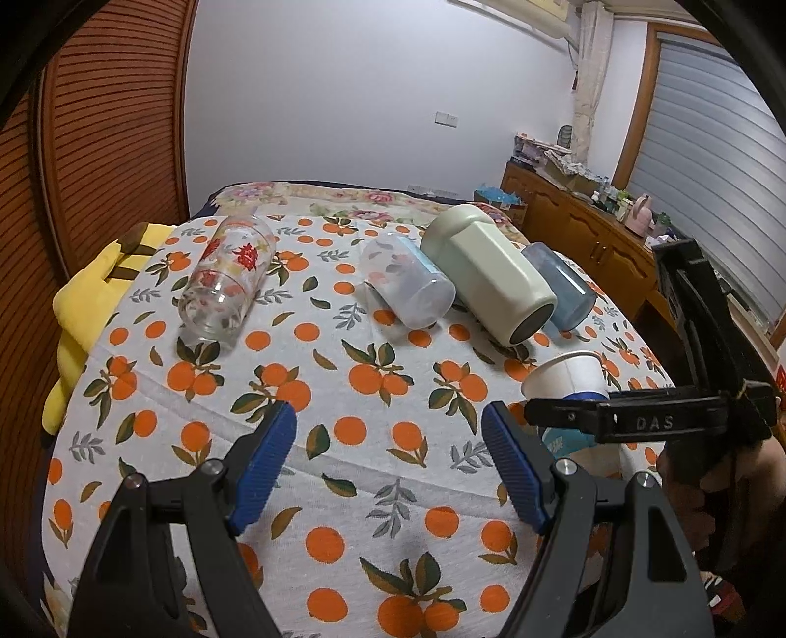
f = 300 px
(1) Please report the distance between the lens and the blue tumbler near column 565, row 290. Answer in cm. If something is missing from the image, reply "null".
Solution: 29.0
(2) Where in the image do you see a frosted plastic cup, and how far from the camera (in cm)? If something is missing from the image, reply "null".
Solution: column 408, row 280, 24.2cm
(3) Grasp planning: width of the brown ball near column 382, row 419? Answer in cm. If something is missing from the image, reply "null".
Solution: null
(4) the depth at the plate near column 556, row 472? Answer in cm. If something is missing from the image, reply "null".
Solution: null
